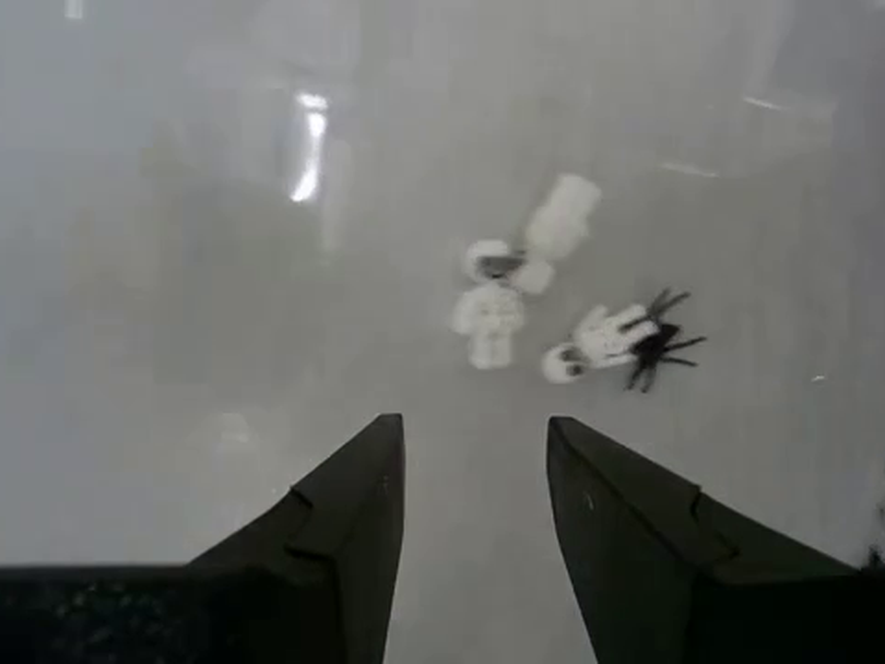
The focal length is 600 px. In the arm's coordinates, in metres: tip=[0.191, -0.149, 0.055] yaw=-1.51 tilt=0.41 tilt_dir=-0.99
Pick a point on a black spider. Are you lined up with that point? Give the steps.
Black spider: at (653, 349)
Spot straight below the gripper: (382, 376)
Offset right in the picture ≈ 0.088 m
Offset up in the picture ≈ 0.004 m
Picture right, in the arm's axes = (cos(yaw), sin(yaw)) = (cos(-1.51), sin(-1.51)) = (0.061, -0.998)
Picture up, in the arm's axes = (-sin(yaw), cos(yaw)) = (0.998, 0.061)
Move = offset right * picture right + offset up * picture up = 0.088 * (0.061, -0.998) + 0.004 * (0.998, 0.061) = (0.009, -0.088) m
Goal = tip + move = (0.191, -0.149) + (0.009, -0.088) = (0.200, -0.237) m
Length of the move = sqrt(0.009^2 + (-0.088)^2) = 0.088 m
Lined up (within 0.02 m)? 0.088 >= 0.02, so no
